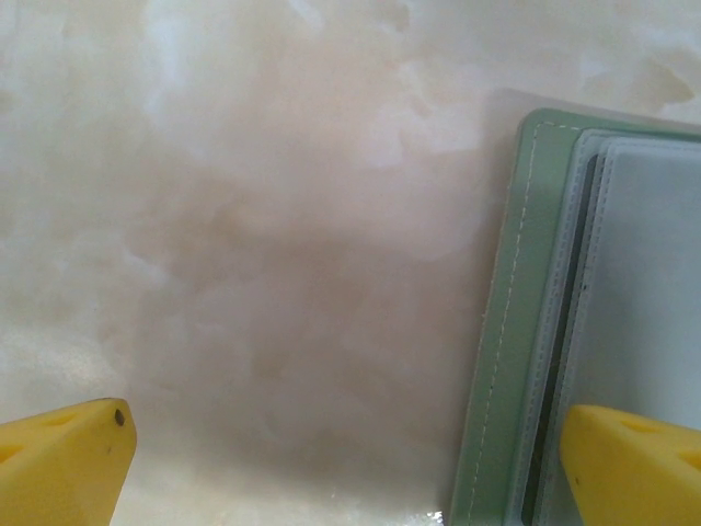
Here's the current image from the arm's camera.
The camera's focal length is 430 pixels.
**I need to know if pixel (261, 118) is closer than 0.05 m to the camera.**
No

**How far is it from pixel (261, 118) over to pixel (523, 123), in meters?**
roughly 0.063 m

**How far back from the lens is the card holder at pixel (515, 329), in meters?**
Depth: 0.099 m.

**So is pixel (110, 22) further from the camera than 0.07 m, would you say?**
Yes

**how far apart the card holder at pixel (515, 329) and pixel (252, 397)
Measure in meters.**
Just about 0.066 m.

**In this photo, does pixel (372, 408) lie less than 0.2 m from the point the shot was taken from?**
Yes

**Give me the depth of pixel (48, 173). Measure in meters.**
It's about 0.112 m away.

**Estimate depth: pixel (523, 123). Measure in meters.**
Around 0.101 m.

